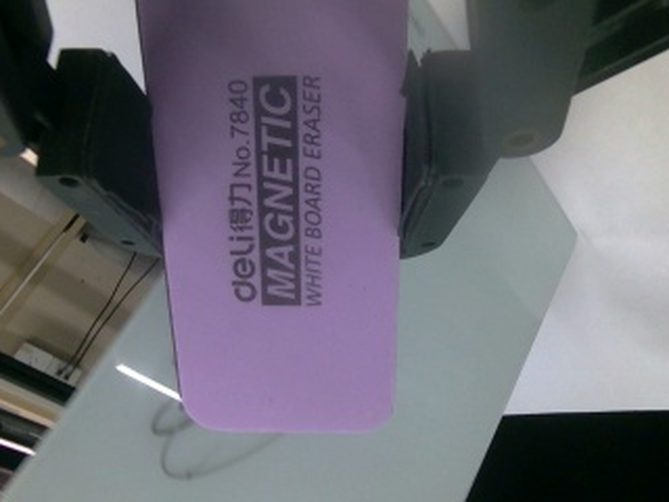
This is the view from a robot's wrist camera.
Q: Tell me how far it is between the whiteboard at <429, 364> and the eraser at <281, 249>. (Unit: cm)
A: 16.6 cm
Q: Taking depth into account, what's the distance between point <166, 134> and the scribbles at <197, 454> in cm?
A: 12.8 cm
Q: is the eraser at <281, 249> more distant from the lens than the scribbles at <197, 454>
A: No
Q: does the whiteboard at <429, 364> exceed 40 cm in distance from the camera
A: No
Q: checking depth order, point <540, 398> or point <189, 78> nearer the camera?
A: Point <189, 78>
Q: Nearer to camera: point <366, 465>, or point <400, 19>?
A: Point <400, 19>
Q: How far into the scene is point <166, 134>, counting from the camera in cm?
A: 8.5 cm
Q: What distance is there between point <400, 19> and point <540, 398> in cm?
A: 53.7 cm
